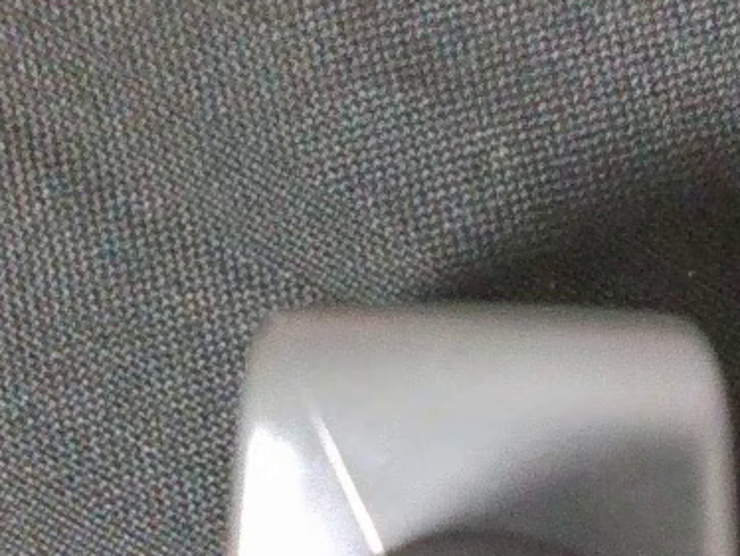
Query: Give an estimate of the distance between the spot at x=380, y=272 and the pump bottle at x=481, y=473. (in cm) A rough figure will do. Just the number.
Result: 11
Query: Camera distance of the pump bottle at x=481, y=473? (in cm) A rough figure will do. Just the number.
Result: 9
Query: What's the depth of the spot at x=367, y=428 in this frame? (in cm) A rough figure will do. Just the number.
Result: 9
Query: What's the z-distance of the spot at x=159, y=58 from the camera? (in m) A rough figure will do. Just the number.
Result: 0.20
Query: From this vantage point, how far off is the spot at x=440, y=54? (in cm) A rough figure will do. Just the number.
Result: 20
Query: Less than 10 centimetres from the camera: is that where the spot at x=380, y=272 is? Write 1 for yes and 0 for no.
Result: 0
